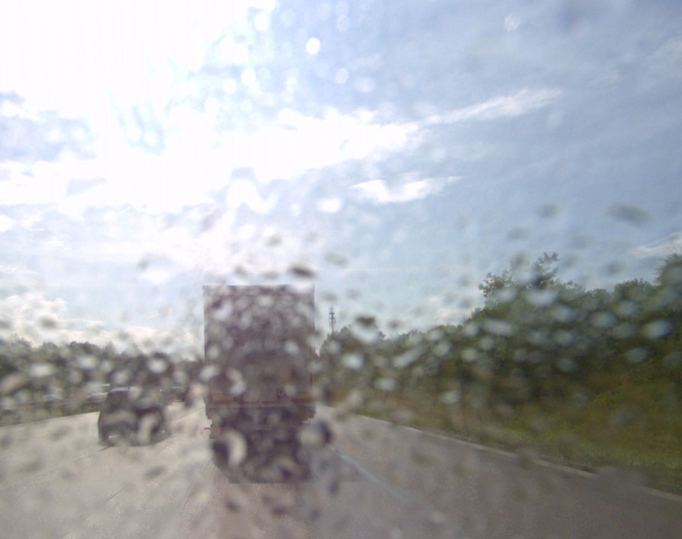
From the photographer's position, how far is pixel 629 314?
25128 mm

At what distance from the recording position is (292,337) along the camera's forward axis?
40.8 ft

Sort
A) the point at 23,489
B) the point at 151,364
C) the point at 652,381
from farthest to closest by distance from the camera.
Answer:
the point at 652,381 → the point at 151,364 → the point at 23,489

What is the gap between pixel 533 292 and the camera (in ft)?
106

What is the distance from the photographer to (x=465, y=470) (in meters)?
9.62

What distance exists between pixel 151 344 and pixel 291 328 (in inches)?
126

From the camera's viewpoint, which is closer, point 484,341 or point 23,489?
point 23,489

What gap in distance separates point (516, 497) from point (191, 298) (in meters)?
7.73

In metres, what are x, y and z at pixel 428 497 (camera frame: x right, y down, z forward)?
(1.15, 3.00, 7.22)

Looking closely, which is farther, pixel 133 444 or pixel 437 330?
pixel 437 330

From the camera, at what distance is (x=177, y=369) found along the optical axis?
1171 centimetres

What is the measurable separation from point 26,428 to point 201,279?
40.4 ft

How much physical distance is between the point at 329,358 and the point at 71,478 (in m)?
6.16

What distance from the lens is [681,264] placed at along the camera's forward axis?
2193 centimetres

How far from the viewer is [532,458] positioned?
36.9ft

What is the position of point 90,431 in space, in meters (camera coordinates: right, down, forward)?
(-6.91, 4.29, 13.62)

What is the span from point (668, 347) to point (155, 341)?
16.5 metres

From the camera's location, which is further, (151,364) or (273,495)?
(151,364)

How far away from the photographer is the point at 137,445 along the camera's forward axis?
13.4 metres

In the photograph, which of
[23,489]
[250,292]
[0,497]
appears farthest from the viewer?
[250,292]

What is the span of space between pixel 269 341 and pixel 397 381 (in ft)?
138

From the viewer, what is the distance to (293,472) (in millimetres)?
9013

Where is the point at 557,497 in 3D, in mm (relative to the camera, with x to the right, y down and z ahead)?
(2758, 2930, 7274)
